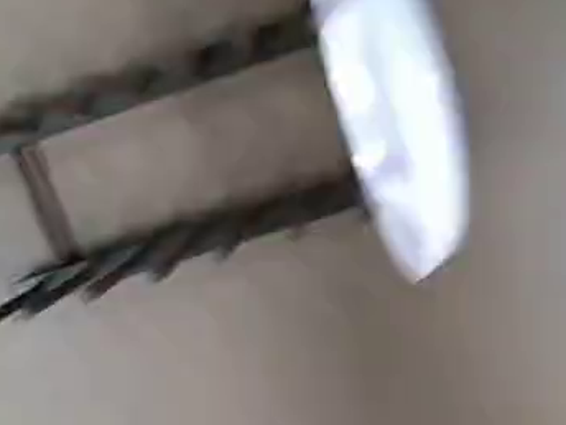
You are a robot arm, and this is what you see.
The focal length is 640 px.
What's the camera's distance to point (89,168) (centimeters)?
about 44.6 centimeters

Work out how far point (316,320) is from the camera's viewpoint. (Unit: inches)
about 17.8 inches

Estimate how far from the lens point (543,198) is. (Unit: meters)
about 0.428 meters

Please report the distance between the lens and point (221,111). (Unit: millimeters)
about 434 millimeters

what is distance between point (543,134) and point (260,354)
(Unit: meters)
about 0.247 meters

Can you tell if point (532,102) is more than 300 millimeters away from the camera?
yes

